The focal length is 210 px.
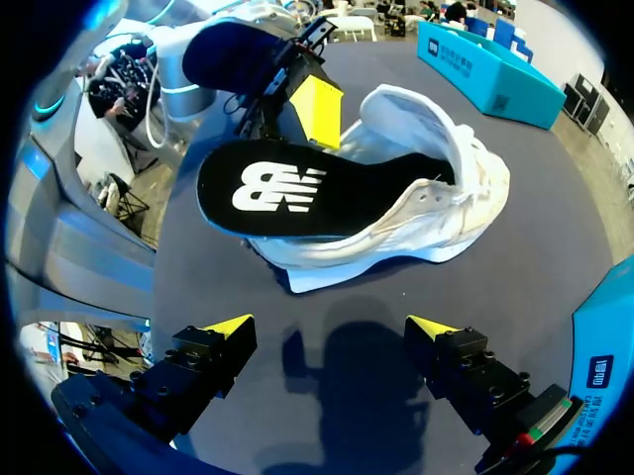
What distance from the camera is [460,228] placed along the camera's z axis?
0.477 feet

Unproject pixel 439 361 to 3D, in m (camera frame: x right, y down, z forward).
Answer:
(0.043, 0.048, 0.066)

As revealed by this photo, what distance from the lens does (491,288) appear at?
0.585ft

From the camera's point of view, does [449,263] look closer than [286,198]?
No

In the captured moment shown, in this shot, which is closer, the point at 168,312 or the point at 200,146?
the point at 168,312

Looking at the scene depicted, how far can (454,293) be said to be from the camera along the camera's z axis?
185 mm

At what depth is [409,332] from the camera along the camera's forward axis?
103 millimetres

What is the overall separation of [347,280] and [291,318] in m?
0.069

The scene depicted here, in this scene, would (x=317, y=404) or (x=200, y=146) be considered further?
(x=200, y=146)

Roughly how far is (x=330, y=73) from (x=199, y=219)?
44.6 centimetres

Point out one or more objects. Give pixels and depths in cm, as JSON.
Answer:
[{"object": "insole", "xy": [298, 189], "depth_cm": 10.1}]

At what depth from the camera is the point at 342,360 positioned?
0.178m

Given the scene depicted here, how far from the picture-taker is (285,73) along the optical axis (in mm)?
111

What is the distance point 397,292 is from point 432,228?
83 mm

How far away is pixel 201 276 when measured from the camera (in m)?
0.231

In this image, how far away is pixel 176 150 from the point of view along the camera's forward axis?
3.882 feet

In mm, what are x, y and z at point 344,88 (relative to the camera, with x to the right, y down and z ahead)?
(28, -322, 346)

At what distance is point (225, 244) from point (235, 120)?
299 millimetres
